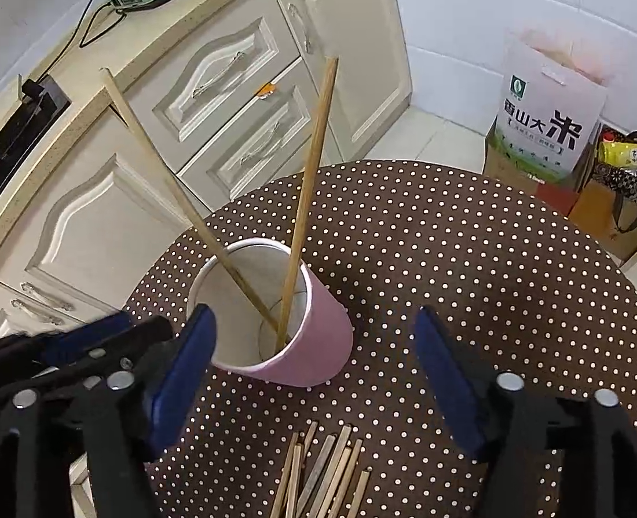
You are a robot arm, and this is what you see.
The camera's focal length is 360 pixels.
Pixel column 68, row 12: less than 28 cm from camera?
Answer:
nope
